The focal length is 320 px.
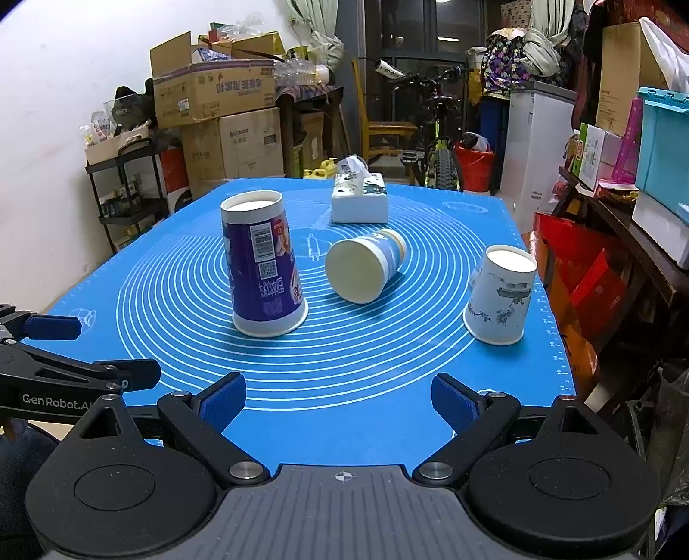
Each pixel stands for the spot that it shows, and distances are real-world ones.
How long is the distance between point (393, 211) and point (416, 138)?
1.42 meters

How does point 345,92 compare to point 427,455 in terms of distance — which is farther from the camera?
point 345,92

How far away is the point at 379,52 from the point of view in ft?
7.38

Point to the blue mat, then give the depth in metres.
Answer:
(345, 371), 0.271 metres

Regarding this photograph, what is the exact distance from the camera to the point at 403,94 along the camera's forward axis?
103.03 inches

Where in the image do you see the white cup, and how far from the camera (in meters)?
(502, 295), 0.264 meters

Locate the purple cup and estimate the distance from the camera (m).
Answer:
(263, 265), 0.274 m

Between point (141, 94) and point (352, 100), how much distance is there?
152.7cm

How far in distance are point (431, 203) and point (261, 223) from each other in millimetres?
435

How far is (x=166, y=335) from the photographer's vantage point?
308mm

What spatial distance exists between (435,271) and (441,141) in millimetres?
980

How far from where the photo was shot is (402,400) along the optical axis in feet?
0.80

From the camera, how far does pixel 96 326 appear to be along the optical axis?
1.046 feet

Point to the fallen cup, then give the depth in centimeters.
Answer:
(364, 269), 32.1 centimeters

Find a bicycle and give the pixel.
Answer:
(435,142)

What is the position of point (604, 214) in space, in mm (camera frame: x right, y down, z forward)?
(737, -255, 641)

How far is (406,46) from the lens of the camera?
228.5 centimetres

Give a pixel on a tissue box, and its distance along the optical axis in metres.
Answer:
(360, 198), 0.488 metres

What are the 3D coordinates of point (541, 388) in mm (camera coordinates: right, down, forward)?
(180, 73, 241)

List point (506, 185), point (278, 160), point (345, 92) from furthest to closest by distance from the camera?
1. point (345, 92)
2. point (506, 185)
3. point (278, 160)

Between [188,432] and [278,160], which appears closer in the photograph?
[188,432]

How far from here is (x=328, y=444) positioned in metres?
0.21

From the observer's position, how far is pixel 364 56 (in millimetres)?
1969
